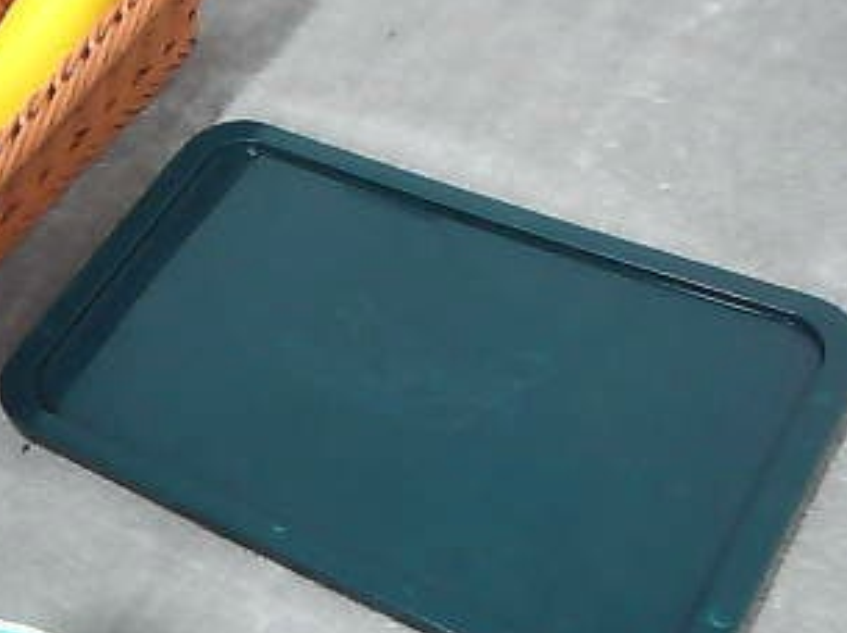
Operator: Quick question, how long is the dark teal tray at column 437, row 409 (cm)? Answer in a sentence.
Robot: The span of the dark teal tray at column 437, row 409 along its longest direction is 27.1 cm.
